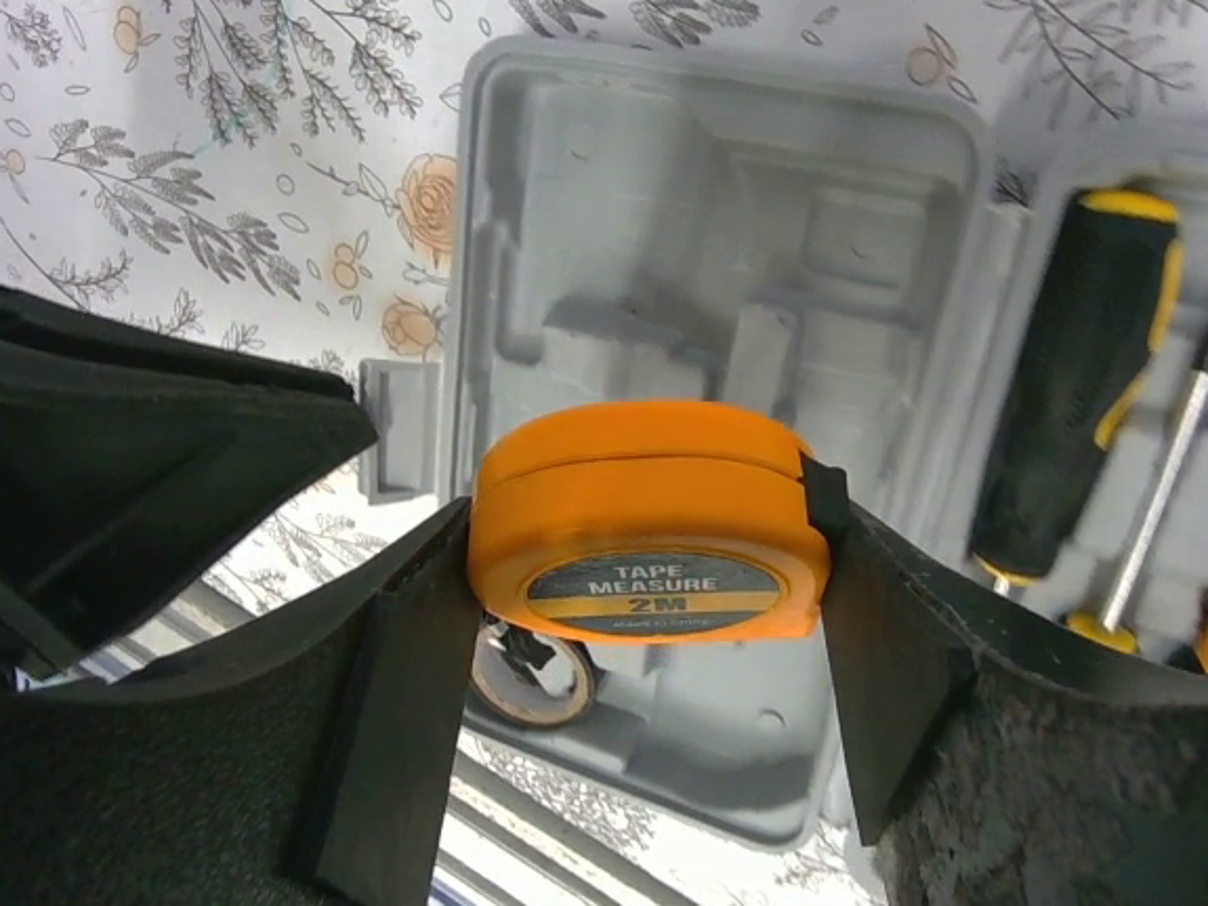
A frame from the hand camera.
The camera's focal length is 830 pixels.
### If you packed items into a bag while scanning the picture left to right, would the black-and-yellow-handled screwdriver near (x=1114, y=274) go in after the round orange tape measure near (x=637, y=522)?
yes

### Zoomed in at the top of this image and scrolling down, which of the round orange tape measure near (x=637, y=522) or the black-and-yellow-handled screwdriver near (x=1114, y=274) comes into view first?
the black-and-yellow-handled screwdriver

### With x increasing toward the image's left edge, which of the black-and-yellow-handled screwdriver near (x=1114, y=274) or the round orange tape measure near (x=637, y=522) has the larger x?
the round orange tape measure

